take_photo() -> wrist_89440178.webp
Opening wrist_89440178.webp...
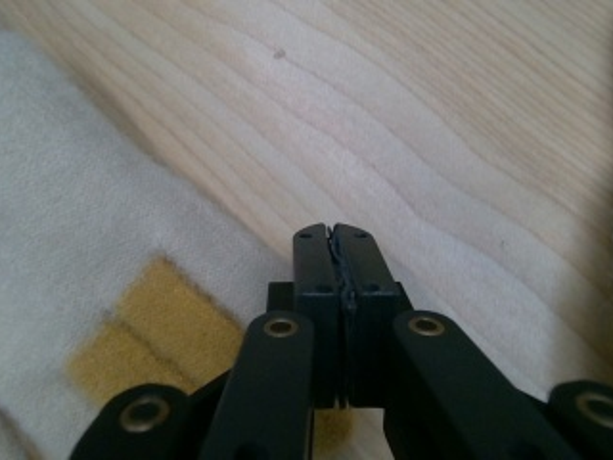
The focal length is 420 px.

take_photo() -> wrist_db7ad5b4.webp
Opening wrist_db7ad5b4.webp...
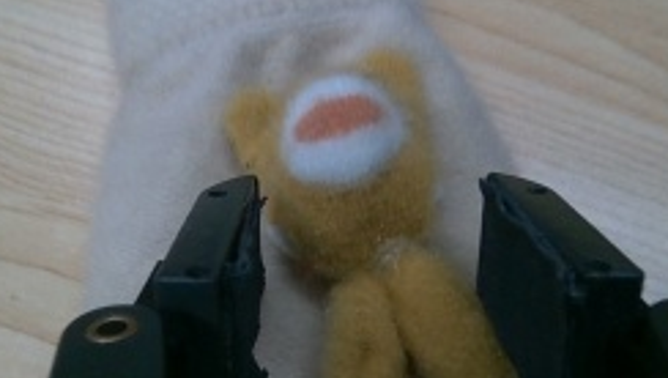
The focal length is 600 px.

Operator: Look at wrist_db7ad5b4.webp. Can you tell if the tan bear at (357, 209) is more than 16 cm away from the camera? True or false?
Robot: False.
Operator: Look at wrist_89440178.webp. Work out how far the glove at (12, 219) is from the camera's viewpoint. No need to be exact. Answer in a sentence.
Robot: It's roughly 10 cm from the lens.
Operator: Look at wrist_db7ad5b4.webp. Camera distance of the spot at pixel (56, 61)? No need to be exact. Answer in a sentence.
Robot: The camera is 16 cm from the spot at pixel (56, 61).
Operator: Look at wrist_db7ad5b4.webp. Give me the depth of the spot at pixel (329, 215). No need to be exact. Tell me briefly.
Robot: Estimated at 10 cm.
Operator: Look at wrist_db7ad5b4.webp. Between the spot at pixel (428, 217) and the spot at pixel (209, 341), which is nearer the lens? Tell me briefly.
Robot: Closer: the spot at pixel (209, 341)
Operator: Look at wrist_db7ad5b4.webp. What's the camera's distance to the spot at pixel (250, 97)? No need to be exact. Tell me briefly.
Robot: About 11 cm from the camera.
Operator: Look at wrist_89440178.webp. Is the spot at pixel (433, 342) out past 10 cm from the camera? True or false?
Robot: False.
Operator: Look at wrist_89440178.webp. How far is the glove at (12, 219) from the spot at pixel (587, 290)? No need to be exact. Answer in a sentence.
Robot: I get 15 cm.
